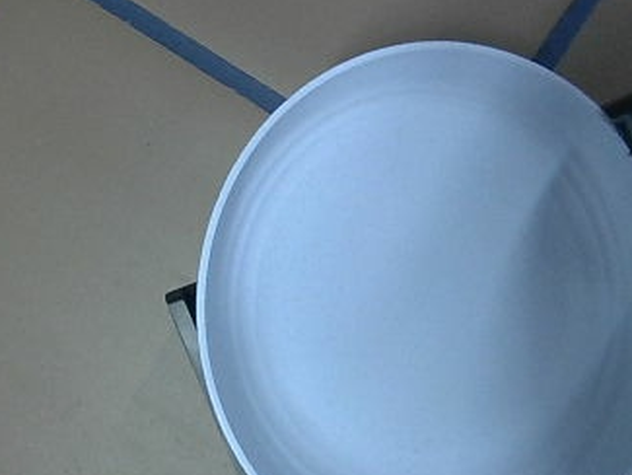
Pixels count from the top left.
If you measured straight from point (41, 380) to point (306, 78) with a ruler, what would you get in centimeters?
17.7 cm
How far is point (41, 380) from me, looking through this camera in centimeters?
39.1 cm
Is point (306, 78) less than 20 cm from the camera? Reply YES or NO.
NO
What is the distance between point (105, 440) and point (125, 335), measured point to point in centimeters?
4.8 cm
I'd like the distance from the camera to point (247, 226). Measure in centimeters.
36.4 cm
